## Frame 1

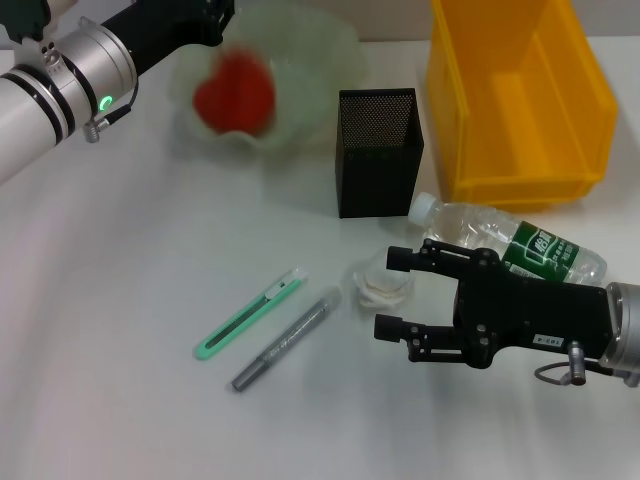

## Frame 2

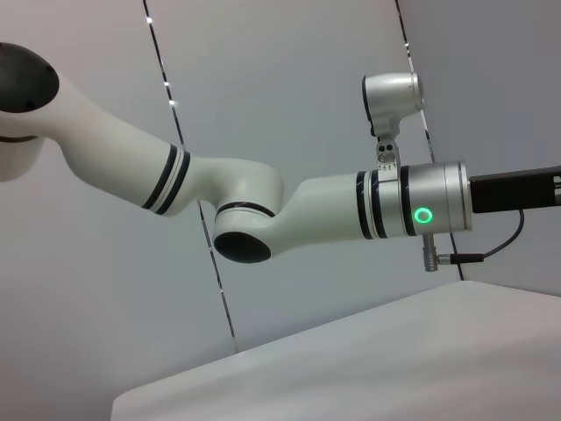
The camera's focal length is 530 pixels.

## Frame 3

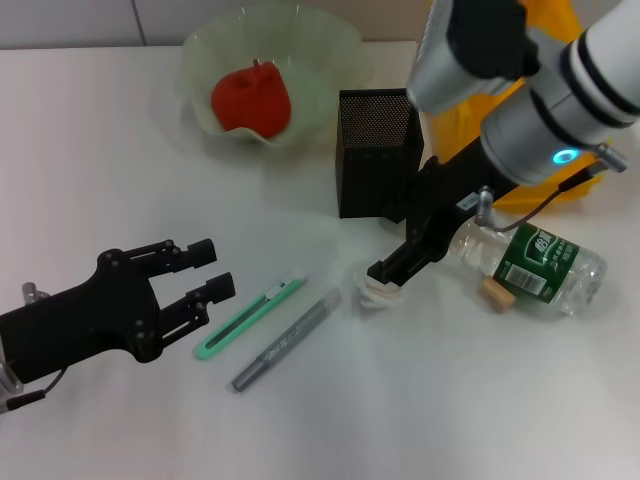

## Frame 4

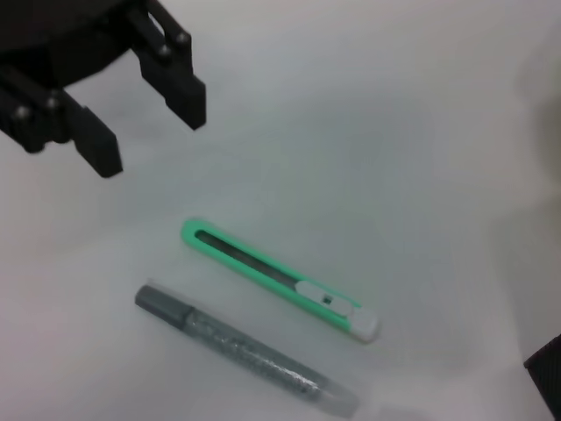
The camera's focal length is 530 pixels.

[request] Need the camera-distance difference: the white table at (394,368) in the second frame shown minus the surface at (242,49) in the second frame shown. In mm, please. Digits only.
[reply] -225
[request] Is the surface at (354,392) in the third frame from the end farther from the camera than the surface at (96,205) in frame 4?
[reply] Yes.
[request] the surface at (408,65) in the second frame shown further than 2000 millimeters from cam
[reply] No.
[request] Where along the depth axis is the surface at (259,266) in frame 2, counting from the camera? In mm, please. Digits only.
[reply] 851
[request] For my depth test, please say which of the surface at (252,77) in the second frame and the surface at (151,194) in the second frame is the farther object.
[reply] surface at (252,77) in the second frame
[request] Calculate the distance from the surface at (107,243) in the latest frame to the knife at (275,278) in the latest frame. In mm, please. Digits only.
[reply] 108
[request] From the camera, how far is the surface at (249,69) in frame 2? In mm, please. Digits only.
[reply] 841
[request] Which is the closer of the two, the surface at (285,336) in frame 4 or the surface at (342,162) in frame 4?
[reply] surface at (285,336) in frame 4
